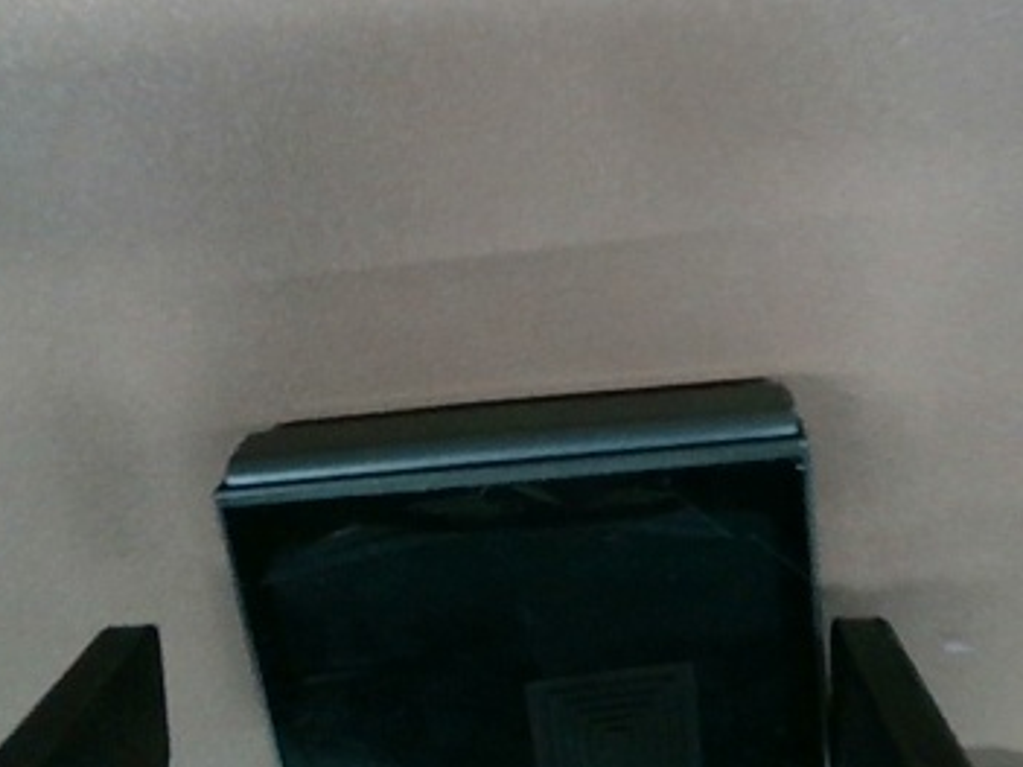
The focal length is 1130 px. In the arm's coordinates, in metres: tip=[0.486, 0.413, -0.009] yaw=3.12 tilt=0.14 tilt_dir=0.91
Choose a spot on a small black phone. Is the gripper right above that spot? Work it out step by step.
Small black phone: pixel (540, 666)
Where the gripper would land: (497, 642)
Error right in the image ≈ 0.008 m
Error up in the image ≈ 0.011 m (as if seen from straight overhead; perspective puts the point's pixel below the landing spot)
Image right, in the arm's axes = (cos(yaw), sin(yaw)) = (cos(3.12), sin(3.12)) = (-1.000, 0.022)
Image up, in the arm's axes = (-sin(yaw), cos(yaw)) = (-0.022, -1.000)
Move = error right × image right + error up × image up = 0.008 × (-1.000, 0.022) + 0.011 × (-0.022, -1.000) = (-0.008, -0.011) m
Goal = tip + move = (0.486, 0.413) + (-0.008, -0.011) = (0.478, 0.402) m
Distance to move = √((-0.008)² + (-0.011)²) = 0.014 m
Lined up (within 0.02 m)? 0.014 < 0.02, so yes
